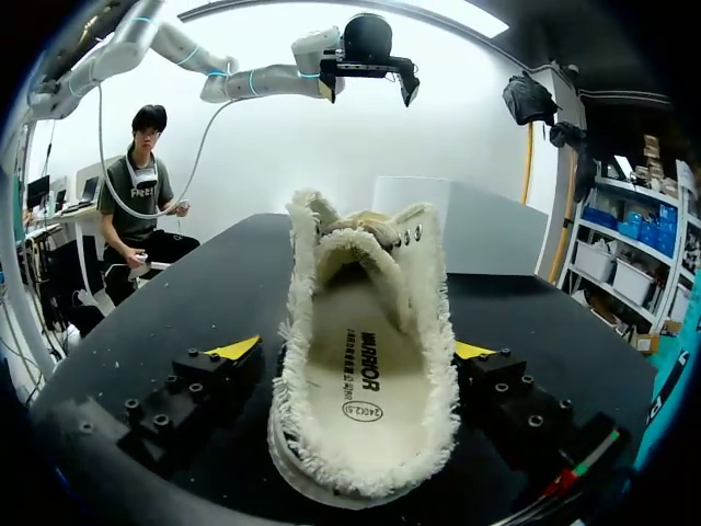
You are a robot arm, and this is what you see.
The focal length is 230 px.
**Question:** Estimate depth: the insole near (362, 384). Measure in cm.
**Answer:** 9.7cm

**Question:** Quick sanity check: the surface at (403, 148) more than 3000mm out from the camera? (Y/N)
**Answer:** N

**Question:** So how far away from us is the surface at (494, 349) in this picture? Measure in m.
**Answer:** 0.164m

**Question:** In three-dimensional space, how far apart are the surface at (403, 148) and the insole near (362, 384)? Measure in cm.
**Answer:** 153.2cm

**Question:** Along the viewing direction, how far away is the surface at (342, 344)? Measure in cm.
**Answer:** 12.2cm

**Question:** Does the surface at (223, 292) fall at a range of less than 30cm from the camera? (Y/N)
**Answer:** Y

